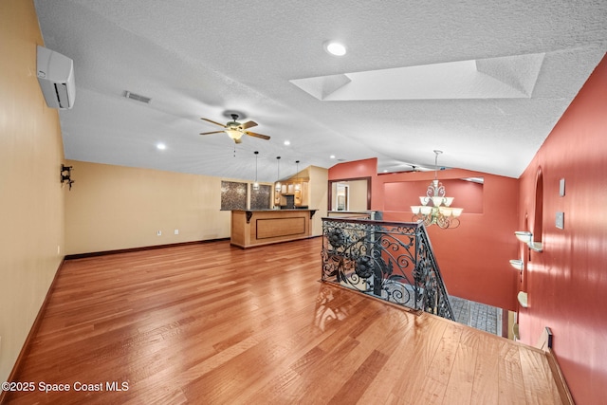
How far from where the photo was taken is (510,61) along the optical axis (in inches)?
58.3

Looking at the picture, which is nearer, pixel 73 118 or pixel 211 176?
pixel 73 118

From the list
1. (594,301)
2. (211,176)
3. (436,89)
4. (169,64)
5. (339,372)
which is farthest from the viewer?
(211,176)

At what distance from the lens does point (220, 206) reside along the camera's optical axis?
719cm

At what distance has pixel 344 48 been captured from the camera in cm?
138

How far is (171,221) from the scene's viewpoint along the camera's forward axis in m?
6.06

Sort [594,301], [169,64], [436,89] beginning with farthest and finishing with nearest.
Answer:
1. [169,64]
2. [436,89]
3. [594,301]

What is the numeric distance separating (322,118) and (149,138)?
149 inches

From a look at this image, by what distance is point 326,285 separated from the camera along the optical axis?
3.15 metres

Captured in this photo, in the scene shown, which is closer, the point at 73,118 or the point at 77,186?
the point at 73,118

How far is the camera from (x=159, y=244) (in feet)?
19.2

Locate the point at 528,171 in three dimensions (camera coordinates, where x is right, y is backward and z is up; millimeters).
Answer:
(3586, -3473, 498)

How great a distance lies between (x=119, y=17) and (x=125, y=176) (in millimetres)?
5135

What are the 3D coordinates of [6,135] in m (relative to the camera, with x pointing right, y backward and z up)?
(-1.69, -1.24, 0.38)

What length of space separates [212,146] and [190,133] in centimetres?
80

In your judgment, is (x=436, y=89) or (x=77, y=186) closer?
(x=436, y=89)

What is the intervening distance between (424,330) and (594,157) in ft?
5.65

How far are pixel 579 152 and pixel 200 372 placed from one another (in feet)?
9.37

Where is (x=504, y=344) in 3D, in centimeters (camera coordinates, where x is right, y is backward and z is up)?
(166, -181, -118)

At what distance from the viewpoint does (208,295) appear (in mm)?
2791

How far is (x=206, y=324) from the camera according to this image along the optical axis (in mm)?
2109

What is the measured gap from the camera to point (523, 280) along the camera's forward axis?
375 centimetres

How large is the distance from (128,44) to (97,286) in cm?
315
